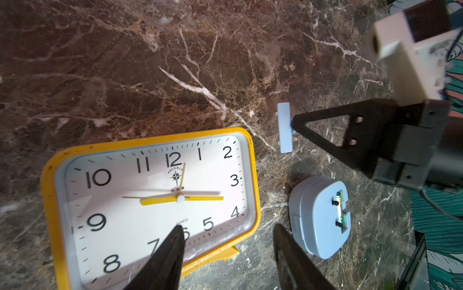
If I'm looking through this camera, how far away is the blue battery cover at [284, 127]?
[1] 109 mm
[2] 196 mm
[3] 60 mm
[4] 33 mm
2
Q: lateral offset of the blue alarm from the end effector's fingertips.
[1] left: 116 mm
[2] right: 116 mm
2
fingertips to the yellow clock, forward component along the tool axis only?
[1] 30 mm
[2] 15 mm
1
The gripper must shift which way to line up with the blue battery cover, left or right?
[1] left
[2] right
2
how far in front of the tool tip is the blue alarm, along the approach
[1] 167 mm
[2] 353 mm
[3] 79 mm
3
